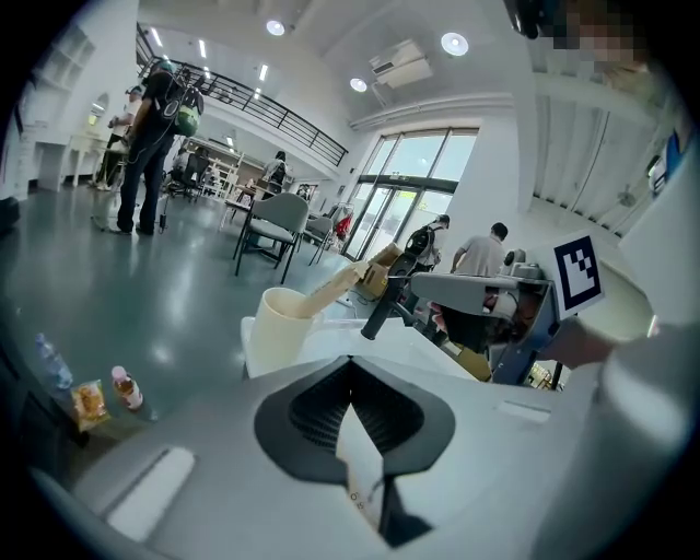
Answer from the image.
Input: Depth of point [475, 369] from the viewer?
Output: 1.76 m
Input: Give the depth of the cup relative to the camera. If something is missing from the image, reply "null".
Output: 0.20 m
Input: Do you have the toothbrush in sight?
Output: no
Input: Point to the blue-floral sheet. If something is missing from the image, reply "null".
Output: null
